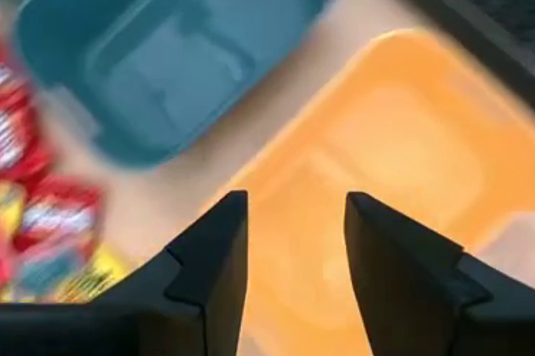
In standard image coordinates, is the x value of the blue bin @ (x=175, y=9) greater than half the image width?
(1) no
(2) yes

(1) no

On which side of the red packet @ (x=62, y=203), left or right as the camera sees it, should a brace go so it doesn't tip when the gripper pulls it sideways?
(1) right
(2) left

(1) right

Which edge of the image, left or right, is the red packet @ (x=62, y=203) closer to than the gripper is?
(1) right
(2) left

(2) left

